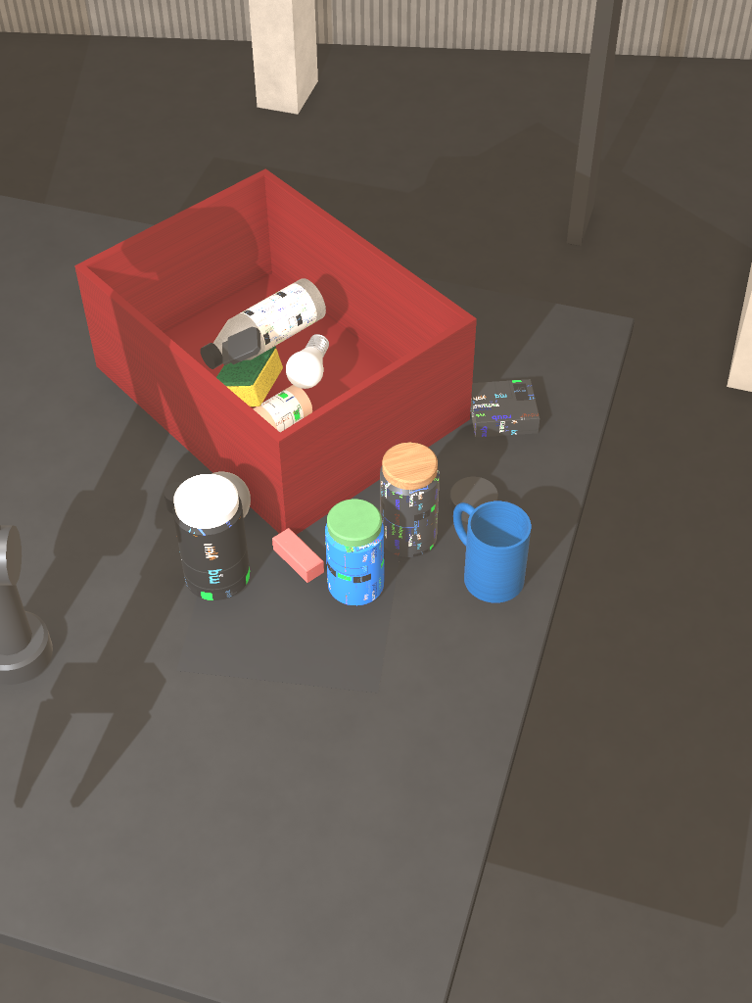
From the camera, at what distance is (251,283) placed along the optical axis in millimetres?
1919

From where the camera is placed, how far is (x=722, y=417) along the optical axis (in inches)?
113.32

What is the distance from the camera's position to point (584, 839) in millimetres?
2247

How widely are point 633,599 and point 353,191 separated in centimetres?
137.1

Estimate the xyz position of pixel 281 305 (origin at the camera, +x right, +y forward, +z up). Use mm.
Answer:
(-118, 1709, 244)

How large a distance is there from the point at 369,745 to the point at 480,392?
518mm

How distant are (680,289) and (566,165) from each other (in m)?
0.528

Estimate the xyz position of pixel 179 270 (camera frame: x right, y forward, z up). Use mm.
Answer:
(-258, 1807, 303)

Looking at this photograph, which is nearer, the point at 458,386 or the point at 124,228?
the point at 458,386

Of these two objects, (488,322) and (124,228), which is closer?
(488,322)

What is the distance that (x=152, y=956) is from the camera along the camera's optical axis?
50.82 inches

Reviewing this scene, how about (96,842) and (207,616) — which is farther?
(207,616)

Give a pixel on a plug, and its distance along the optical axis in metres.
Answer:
(241, 346), 1.655 metres

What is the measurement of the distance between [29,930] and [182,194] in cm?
239.4

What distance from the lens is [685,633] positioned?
8.257 feet

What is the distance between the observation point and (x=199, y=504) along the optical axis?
1.471 meters

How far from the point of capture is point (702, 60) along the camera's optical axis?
3781mm

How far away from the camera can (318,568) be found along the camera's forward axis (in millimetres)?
1576
